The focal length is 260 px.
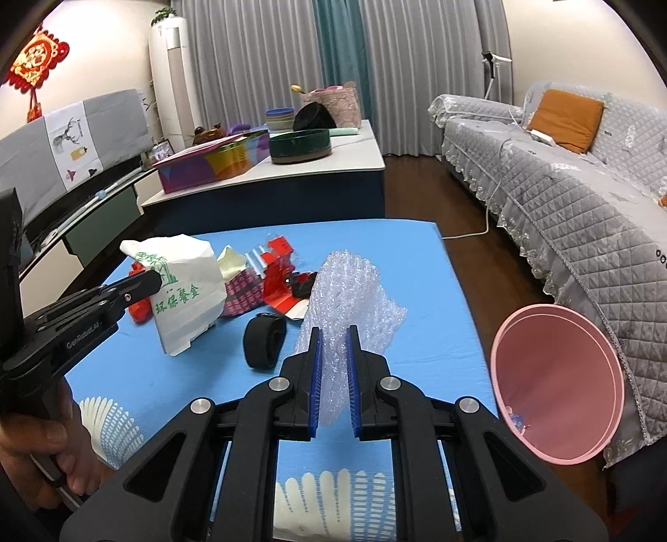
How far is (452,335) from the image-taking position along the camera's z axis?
0.828 feet

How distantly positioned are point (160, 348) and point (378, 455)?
0.291 metres

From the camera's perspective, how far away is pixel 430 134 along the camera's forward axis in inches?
74.52

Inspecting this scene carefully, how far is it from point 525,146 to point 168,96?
2351 mm

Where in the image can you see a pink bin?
(559, 387)

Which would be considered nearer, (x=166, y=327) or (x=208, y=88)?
(x=166, y=327)

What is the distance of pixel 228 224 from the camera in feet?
1.689

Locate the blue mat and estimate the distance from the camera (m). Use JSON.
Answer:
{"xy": [417, 267], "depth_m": 0.350}

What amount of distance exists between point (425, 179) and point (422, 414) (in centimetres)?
174.4

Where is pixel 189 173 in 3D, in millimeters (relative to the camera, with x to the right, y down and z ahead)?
(-326, -227, 482)

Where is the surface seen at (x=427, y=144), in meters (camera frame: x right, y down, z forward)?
(0.836, -1.147, 1.961)

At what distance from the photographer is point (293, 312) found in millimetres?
290

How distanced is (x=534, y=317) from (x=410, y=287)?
213 mm

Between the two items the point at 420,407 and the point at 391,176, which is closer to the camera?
the point at 420,407

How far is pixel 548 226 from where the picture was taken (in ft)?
1.766

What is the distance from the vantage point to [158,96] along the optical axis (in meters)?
1.354

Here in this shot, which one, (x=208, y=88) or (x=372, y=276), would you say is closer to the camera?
(x=372, y=276)

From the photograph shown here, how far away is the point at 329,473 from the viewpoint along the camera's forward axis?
0.158 metres

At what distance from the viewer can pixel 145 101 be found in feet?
4.240
